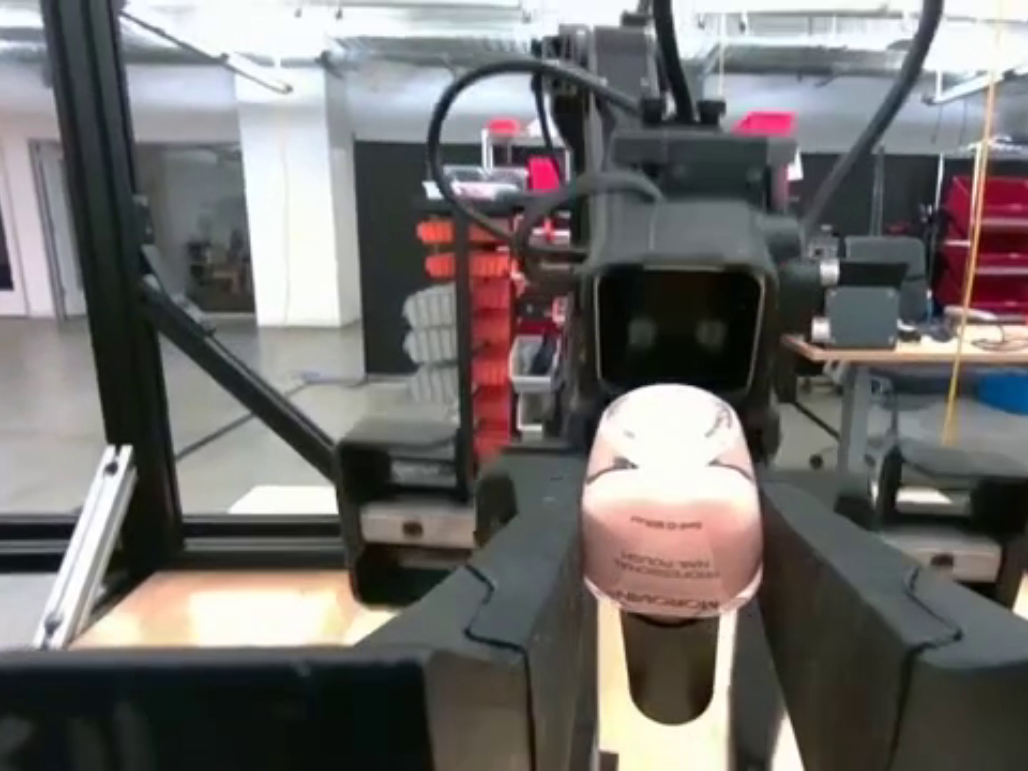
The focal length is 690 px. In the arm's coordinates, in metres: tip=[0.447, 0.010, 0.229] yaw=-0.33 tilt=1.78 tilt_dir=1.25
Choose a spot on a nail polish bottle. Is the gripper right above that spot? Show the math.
Nail polish bottle: at (673, 525)
Spot straight below the gripper: (663, 504)
Offset right in the image ≈ -0.001 m
Offset up in the image ≈ -0.021 m
Image right, in the arm's axes = (cos(yaw), sin(yaw)) = (cos(-0.33), sin(-0.33)) = (0.946, -0.324)
Image up, in the arm's axes = (-sin(yaw), cos(yaw)) = (0.324, 0.946)
Move = offset right * image right + offset up * image up = -0.001 * (0.946, -0.324) + (-0.021) * (0.324, 0.946) = (-0.008, -0.020) m
New position = tip + move = (0.447, 0.010) + (-0.008, -0.020) = (0.439, -0.010) m
Distance to move = sqrt((-0.008)^2 + (-0.020)^2) = 0.022 m
Lined up (within 0.02 m)? 0.022 >= 0.02, so no
